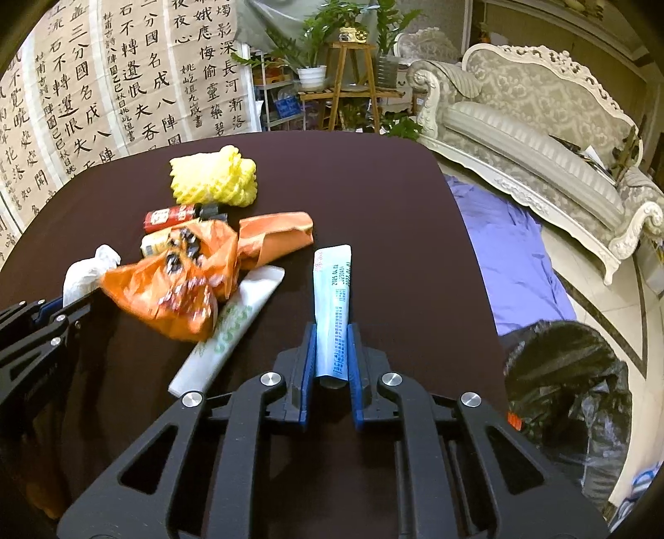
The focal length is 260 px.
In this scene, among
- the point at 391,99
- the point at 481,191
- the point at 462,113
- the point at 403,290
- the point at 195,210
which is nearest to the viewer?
the point at 403,290

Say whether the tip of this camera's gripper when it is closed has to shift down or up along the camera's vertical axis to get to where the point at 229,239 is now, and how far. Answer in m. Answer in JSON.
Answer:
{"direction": "up", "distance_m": 0.052}

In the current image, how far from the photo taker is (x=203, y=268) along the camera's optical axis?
113 mm

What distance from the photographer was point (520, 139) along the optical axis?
38.01 inches

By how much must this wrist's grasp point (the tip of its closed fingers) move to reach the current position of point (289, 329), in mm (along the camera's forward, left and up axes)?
(3, 24, 4)

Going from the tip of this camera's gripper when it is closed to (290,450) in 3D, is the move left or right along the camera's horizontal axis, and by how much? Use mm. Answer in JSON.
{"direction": "left", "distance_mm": 20}

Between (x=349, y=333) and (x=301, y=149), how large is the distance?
241 millimetres

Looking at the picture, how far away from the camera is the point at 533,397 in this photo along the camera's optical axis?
24.8 cm

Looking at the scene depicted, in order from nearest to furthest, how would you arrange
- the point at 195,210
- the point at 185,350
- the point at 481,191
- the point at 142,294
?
the point at 142,294 < the point at 185,350 < the point at 195,210 < the point at 481,191

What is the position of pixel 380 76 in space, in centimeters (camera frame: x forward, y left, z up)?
(106.9, -25.2, 102.2)

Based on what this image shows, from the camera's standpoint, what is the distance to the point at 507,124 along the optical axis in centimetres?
100.8

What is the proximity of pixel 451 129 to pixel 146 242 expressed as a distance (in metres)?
1.64

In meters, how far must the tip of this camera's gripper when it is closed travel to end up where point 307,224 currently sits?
0.07

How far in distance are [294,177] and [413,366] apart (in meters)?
0.20

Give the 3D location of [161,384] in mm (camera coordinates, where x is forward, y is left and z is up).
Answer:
(107, 94, -63)

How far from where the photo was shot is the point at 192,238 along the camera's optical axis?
125 mm

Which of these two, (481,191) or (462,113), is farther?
(481,191)

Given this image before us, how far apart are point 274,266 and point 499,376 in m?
0.15

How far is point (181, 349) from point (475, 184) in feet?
5.49

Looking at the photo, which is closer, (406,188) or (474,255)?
(474,255)

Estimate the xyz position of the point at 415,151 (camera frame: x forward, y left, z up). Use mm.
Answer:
(279, -100, 142)

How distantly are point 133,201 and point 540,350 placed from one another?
1.629 ft

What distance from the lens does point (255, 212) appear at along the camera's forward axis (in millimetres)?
197

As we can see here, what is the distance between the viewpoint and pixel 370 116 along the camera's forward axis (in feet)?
4.21

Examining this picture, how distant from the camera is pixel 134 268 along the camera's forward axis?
9.4cm

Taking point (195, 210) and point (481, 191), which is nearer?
point (195, 210)

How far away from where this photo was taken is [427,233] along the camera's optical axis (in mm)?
181
